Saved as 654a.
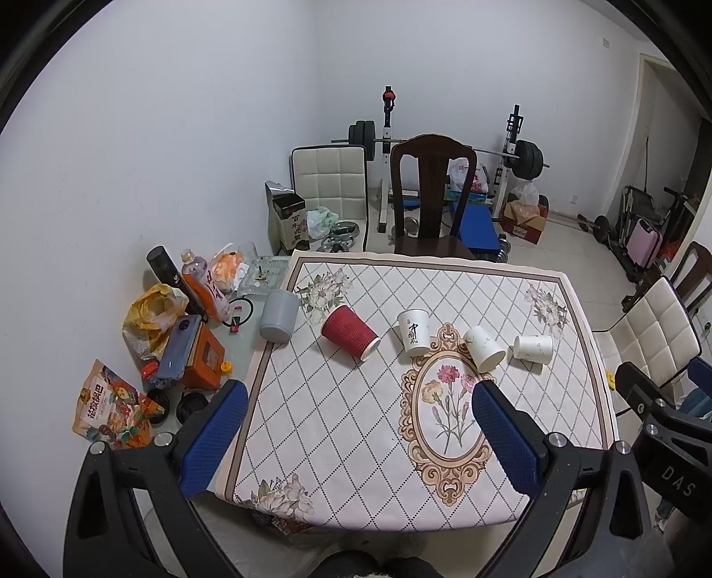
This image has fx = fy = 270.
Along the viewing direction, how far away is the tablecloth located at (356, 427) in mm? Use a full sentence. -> Looking through the camera, the tablecloth located at (356, 427) is about 492 millimetres away.
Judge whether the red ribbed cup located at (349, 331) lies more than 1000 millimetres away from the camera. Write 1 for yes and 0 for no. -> 0
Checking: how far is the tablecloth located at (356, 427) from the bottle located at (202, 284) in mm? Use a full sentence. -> The direct distance between the tablecloth located at (356, 427) and the bottle located at (202, 284) works out to 461 millimetres.
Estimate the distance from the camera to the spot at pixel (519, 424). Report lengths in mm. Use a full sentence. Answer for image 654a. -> The spot at pixel (519, 424) appears at a camera distance of 79 millimetres.
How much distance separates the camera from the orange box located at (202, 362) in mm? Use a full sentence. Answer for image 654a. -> Seen from the camera, the orange box located at (202, 362) lies at a depth of 499 millimetres.
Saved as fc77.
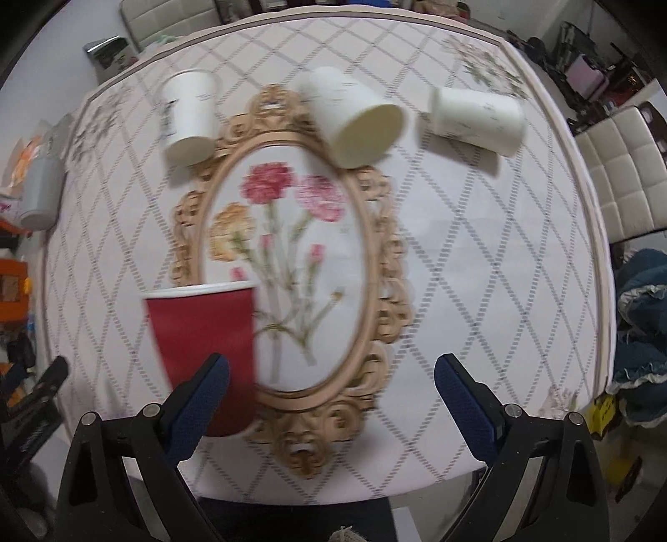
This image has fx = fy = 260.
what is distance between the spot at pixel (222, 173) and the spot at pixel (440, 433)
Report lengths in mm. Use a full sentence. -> From the spot at pixel (222, 173) to the spot at pixel (440, 433) it is 326 millimetres.
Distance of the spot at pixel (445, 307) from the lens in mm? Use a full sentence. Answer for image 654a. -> Relative to the camera, the spot at pixel (445, 307) sits at a depth of 669 millimetres.
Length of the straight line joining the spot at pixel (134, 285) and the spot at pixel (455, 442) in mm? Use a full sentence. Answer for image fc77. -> distance from the spot at pixel (134, 285) to the spot at pixel (455, 442) is roughly 361 millimetres
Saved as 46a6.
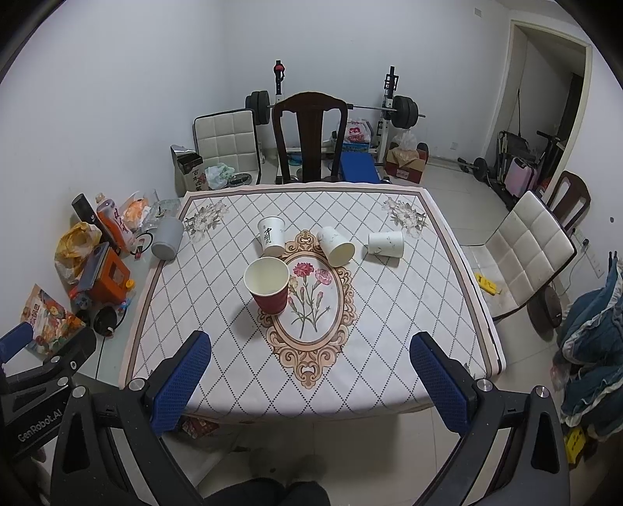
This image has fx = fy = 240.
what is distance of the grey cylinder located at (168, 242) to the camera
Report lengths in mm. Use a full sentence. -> Measured from the camera, the grey cylinder located at (168, 242) is 562 millimetres away.
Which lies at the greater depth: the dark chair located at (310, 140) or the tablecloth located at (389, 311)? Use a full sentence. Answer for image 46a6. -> Of the dark chair located at (310, 140) and the tablecloth located at (389, 311), the one farther from the camera is the dark chair.
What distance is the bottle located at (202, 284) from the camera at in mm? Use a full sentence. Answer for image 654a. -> Relative to the camera, the bottle located at (202, 284) sits at a depth of 564 millimetres.
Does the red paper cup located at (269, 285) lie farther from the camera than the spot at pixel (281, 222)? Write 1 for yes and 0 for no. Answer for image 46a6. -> 0
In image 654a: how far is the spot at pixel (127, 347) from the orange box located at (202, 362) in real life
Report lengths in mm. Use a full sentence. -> The estimated distance from the spot at pixel (127, 347) to the orange box located at (202, 362) is 209 millimetres.
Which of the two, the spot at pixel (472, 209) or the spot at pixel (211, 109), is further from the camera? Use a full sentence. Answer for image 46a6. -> Comparing the spot at pixel (211, 109) and the spot at pixel (472, 209), the more distant object is the spot at pixel (472, 209).
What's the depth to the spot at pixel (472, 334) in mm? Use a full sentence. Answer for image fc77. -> The distance from the camera to the spot at pixel (472, 334) is 206 millimetres.
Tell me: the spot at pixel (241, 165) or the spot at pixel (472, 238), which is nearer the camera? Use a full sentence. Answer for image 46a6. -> Comparing how far the spot at pixel (241, 165) and the spot at pixel (472, 238) are from the camera, the nearer is the spot at pixel (241, 165).
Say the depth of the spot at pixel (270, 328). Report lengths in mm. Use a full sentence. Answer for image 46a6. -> From the lens, the spot at pixel (270, 328) is about 489 millimetres away.
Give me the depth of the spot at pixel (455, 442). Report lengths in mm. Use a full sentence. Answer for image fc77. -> The photo places the spot at pixel (455, 442) at a depth of 197 millimetres.
